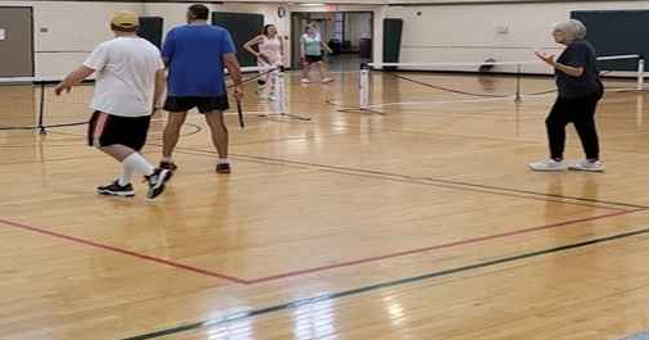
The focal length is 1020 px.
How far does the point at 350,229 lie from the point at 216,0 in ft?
74.2

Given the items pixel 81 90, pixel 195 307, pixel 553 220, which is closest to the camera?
pixel 195 307

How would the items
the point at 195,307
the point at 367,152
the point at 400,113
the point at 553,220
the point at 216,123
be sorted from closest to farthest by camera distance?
the point at 195,307
the point at 553,220
the point at 216,123
the point at 367,152
the point at 400,113

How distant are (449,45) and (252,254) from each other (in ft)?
89.1

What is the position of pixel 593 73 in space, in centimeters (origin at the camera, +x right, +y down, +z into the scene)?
(252, -92, 987)

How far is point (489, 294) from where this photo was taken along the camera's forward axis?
5495 millimetres

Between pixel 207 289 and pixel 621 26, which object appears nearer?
pixel 207 289

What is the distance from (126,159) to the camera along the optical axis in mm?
8307

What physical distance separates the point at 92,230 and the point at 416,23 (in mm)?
27305

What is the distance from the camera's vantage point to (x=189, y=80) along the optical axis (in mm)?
9473

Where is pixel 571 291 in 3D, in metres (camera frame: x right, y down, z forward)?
(1.29, 0.63, 5.57)

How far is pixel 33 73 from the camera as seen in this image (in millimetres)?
26763

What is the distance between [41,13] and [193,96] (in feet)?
59.4

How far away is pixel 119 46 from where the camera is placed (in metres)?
8.05

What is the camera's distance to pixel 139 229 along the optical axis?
721cm

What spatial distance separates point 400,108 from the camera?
61.3 feet

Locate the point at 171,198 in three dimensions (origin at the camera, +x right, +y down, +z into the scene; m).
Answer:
(-1.30, 0.24, 8.60)

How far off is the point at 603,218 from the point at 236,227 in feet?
8.89

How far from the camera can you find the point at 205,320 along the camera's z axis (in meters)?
4.93

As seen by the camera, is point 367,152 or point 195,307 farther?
point 367,152

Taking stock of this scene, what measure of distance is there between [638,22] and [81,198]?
23323 mm

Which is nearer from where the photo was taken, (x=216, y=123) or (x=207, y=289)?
(x=207, y=289)

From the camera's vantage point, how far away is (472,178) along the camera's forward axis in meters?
9.83
